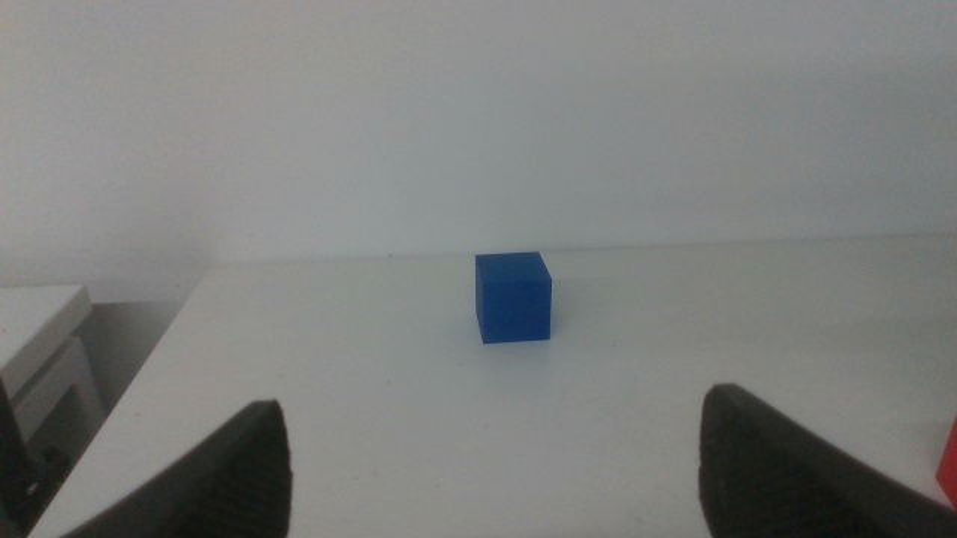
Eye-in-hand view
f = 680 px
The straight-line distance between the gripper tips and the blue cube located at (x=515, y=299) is 15in.
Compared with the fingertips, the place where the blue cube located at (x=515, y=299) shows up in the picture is higher.
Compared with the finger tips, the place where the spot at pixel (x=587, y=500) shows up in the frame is lower.
